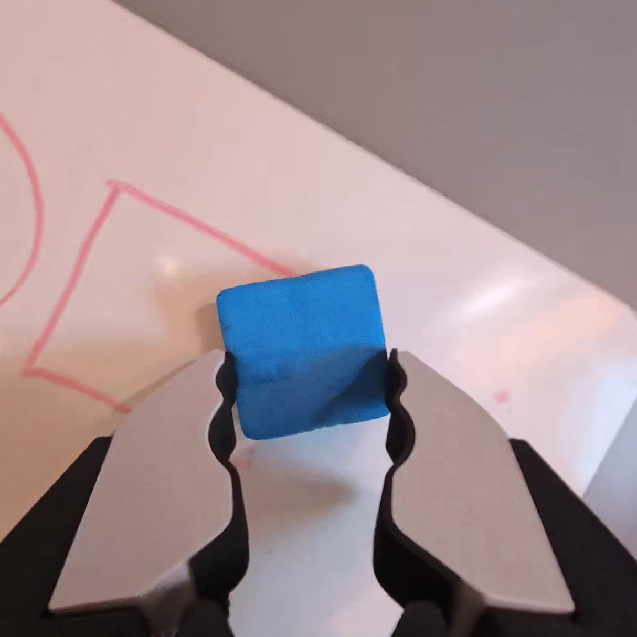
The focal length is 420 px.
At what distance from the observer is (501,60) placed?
0.569 feet

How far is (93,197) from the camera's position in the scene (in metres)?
0.155

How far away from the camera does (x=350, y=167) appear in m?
0.164

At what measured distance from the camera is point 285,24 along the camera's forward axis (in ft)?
0.550

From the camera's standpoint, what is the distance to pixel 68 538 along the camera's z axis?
0.212 feet

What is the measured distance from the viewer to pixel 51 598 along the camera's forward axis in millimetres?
55

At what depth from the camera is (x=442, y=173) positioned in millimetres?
167

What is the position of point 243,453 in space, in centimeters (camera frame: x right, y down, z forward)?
(-2.8, 5.1, 14.9)

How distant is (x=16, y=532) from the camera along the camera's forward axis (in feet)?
0.214

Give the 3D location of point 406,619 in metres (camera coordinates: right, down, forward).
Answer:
(0.012, 0.042, 0.053)

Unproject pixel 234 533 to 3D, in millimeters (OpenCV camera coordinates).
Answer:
(-15, 37, 67)

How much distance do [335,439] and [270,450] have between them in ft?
0.080

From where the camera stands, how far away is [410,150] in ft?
0.548
